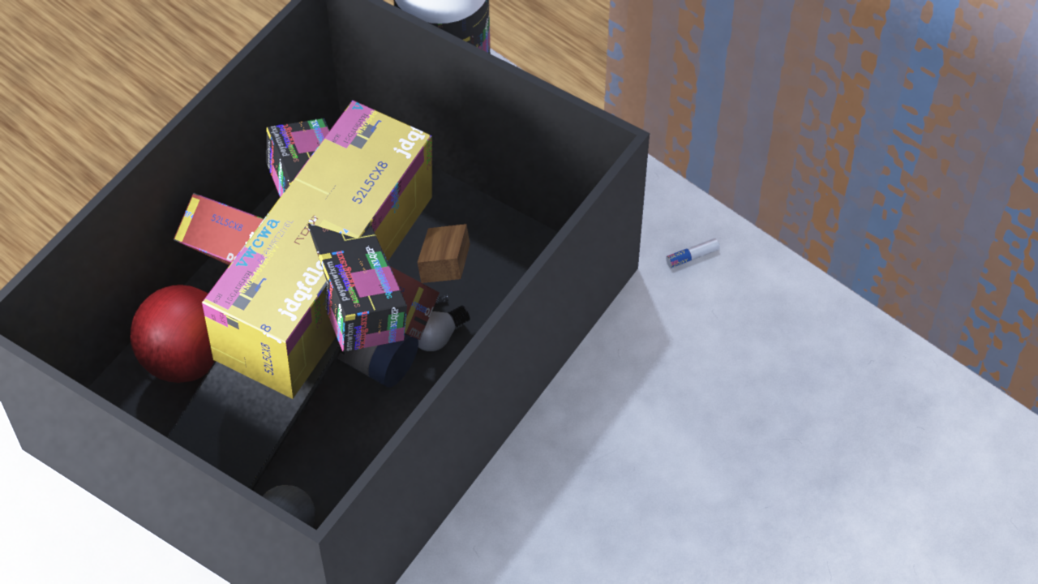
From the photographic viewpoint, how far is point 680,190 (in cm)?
153.7

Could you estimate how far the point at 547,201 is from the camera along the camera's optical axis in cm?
148.5

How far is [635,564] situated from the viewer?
134.2 centimetres

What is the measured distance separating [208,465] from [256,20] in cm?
165.3

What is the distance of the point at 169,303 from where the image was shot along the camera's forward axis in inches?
53.34

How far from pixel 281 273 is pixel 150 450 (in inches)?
6.07

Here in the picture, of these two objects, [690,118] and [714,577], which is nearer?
[714,577]

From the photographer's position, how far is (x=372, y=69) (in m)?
1.495

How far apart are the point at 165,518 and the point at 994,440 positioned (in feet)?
2.027

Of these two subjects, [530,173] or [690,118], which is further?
[690,118]

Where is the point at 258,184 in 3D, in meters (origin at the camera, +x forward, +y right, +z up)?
(1.509, -0.212, 0.088)

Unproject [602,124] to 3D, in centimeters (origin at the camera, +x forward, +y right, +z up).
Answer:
(136.6, 6.2, 12.4)

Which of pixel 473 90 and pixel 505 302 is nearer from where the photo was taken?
pixel 505 302

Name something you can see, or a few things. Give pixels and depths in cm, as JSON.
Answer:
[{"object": "battery", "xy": [692, 252], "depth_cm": 148.9}, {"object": "box", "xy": [281, 259], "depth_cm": 129.1}]

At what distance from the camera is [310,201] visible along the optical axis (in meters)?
1.318

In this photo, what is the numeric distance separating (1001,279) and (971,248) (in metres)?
0.040

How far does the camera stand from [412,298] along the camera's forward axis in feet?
4.419

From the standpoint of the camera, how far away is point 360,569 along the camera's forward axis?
1.254 meters
